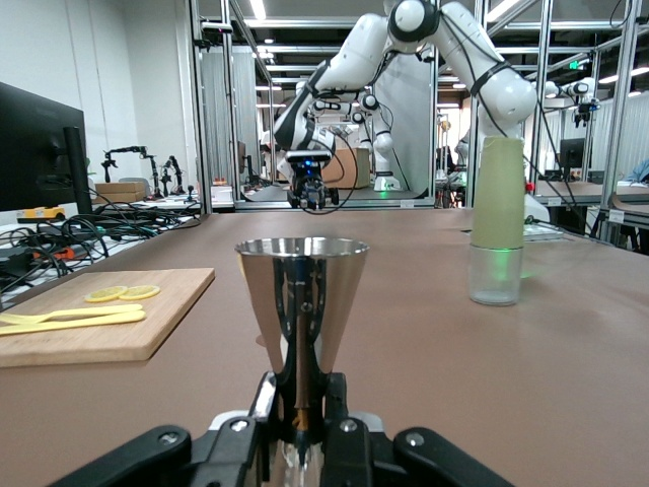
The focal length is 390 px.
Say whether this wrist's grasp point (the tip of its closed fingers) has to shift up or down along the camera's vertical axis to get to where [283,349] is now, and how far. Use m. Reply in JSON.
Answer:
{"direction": "up", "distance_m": 0.030}

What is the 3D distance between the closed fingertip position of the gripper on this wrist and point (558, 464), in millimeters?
208

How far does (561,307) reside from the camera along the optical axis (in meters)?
0.539

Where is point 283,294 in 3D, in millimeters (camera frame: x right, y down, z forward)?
(-13, 14, 116)

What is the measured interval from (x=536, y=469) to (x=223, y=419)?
22.7 centimetres

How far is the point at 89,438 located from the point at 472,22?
100.0 cm

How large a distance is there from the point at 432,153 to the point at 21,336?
2.189m

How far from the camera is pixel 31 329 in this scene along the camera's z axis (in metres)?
0.455

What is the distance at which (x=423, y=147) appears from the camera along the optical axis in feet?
8.482

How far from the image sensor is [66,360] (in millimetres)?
411

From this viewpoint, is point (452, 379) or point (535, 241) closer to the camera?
point (452, 379)

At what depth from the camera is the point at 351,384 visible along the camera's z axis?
1.197ft

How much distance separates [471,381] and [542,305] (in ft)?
0.838

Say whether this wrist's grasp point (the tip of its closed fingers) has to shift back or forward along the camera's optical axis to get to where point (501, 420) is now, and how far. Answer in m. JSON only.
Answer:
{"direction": "forward", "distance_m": 0.143}

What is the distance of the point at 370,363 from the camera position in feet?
1.314

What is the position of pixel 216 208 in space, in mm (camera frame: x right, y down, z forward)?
(-635, -224, 2235)

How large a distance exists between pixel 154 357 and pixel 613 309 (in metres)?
0.583

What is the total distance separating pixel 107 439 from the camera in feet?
0.965

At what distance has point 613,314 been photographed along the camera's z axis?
51.4cm

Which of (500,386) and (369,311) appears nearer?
(500,386)

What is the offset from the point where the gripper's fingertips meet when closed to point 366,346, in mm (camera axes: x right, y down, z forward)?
(53, 48, 276)

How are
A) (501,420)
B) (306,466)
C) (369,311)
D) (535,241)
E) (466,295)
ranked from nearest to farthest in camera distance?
(306,466) → (501,420) → (369,311) → (466,295) → (535,241)

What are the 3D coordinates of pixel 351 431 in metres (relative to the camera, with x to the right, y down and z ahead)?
(0.007, 0.054, 0.115)

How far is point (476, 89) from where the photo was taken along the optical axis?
0.922 m

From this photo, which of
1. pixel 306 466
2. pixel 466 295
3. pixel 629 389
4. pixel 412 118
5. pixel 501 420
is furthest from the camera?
pixel 412 118

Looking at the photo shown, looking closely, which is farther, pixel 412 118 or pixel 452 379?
pixel 412 118
